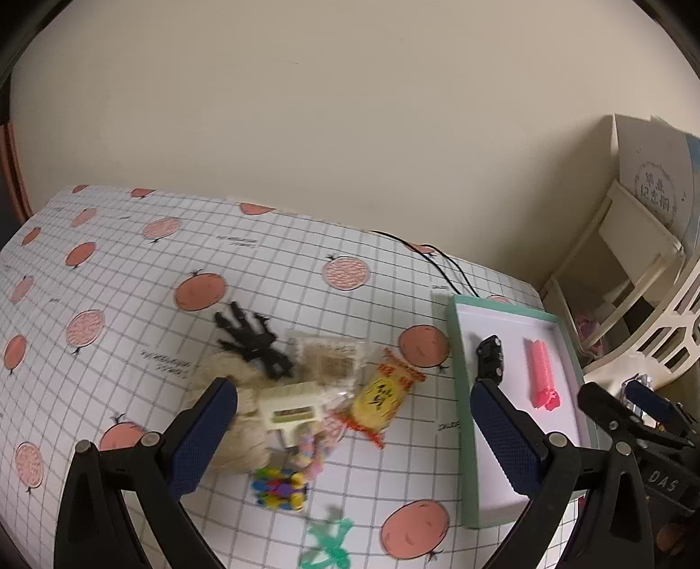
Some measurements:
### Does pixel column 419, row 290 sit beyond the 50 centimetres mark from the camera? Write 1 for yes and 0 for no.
0

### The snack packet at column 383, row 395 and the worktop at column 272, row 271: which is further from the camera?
The more distant is the worktop.

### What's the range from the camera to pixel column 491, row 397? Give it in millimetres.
Pixel column 491, row 397 sits about 84 millimetres away.

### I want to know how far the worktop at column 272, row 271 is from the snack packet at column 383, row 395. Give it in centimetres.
Close to 21.4 centimetres.

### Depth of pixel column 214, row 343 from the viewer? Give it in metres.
Its depth is about 0.269 metres.

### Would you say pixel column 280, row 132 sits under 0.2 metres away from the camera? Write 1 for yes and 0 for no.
0

